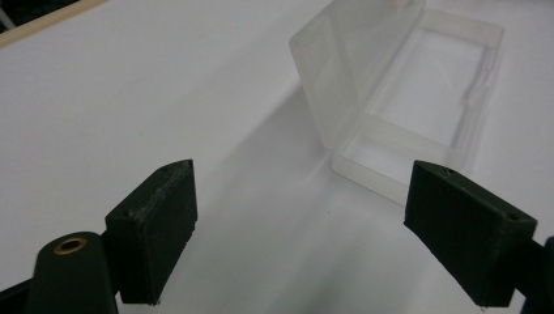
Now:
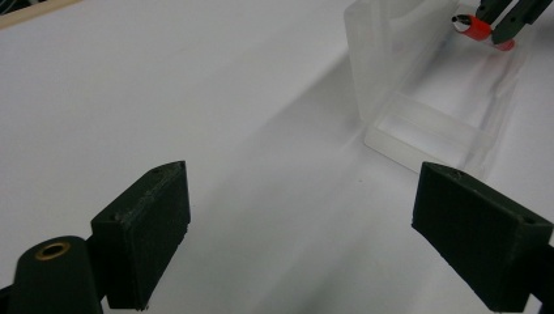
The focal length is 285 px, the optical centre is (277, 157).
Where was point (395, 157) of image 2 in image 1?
[364, 183]
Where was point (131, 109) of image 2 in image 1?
[86, 150]
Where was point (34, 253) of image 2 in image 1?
on the gripper
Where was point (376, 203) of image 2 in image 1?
[345, 237]
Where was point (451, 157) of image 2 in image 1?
hidden
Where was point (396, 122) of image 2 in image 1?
[365, 143]
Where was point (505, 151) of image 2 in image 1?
[477, 166]
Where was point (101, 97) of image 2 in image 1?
[54, 139]
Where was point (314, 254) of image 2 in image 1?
[279, 302]
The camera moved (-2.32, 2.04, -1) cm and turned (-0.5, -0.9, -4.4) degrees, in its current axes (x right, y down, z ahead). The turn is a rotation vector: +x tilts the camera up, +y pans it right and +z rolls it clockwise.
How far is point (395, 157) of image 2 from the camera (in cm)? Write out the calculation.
In image 1: (364, 183)
Lens distortion: small
Without the rotation = (364, 183) rotated by (0.5, 0.9, 4.4) degrees = (367, 187)
Parallax in y = 187 - 157 = 30 px
Pixels from centre = 187 - 157 = 30 px
Depth = (focal length * move down - pixels from centre * move ahead) / parallax = (285 * 2.04 - 30 * (-1)) / 30 = (581.4 - (-30)) / 30 = 611.4 / 30 = 20.4 cm
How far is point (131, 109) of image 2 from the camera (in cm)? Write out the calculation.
In image 1: (86, 150)
Lens distortion: small
Without the rotation = (86, 150) rotated by (0.5, 0.9, 4.4) degrees = (94, 133)
Parallax in x = 94 - 131 = -37 px
Pixels from centre = 94 - 277 = -183 px
Depth = (focal length * move right - pixels from centre * move ahead) / parallax = (285 * (-2.32) - (-183) * (-1)) / (-37) = (-661.2 - 183) / (-37) = -844.2 / (-37) = 22.8 cm
